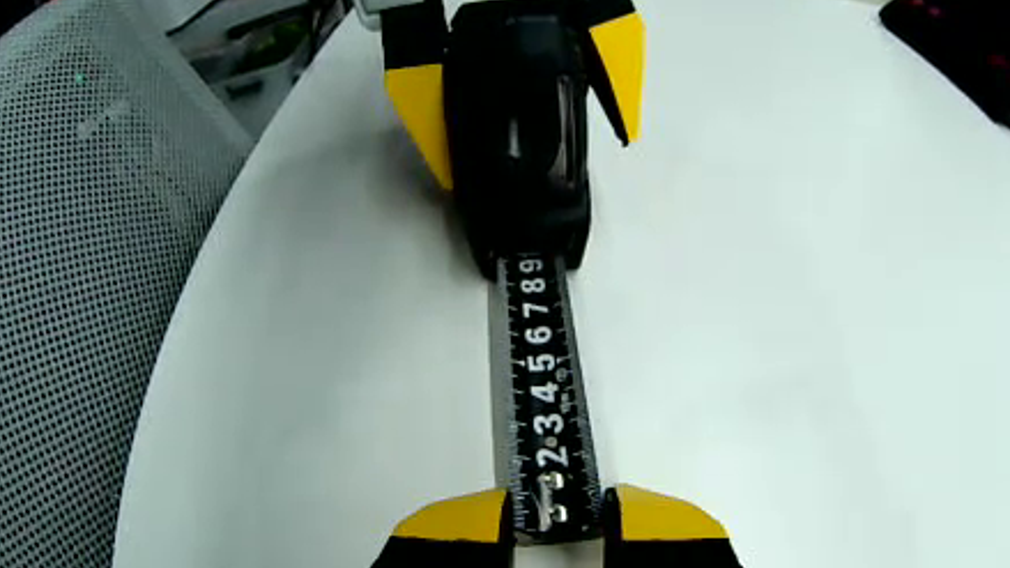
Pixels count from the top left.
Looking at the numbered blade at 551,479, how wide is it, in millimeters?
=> The estimated width of the numbered blade at 551,479 is 23 mm.
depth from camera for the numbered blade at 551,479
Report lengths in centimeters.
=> The numbered blade at 551,479 sits 11.6 cm from the camera.
